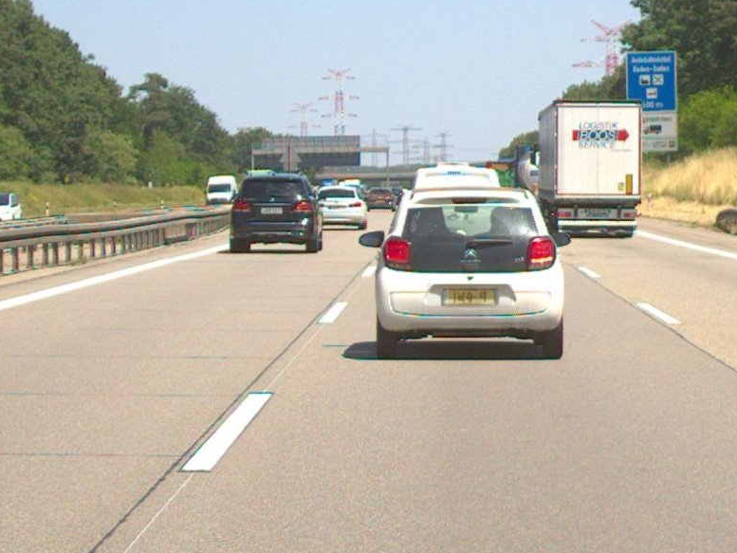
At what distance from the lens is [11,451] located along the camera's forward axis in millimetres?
18420

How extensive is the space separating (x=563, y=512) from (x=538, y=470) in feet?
7.70

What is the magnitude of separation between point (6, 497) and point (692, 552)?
3810 mm

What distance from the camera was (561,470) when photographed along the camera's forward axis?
689 inches

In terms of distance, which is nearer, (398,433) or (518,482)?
(518,482)

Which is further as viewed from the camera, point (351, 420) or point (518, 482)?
point (351, 420)

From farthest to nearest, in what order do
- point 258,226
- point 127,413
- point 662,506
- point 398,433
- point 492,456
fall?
point 258,226 > point 127,413 > point 398,433 > point 492,456 > point 662,506

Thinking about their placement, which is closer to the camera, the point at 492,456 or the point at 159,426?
the point at 492,456

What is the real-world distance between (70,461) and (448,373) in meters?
8.74

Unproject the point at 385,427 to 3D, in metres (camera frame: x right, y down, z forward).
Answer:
(0.11, 0.94, 20.34)

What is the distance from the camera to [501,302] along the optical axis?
25983 mm

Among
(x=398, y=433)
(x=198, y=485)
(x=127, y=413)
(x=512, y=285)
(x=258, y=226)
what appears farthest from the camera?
(x=258, y=226)

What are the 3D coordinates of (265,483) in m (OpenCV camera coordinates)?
(-0.53, 1.05, 16.62)

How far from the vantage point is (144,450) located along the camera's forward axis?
1850cm

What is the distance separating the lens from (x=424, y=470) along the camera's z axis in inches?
685

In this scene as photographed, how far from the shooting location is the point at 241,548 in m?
13.6

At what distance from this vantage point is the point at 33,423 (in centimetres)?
2022

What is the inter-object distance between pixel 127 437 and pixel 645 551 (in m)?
6.49

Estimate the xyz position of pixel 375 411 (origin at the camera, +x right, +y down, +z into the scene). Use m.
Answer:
(0.05, 0.89, 21.62)

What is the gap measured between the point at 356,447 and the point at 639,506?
3.70 m

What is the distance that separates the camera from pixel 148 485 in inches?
651

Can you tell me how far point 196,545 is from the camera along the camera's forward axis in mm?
13760

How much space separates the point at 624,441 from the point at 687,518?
4.53 metres
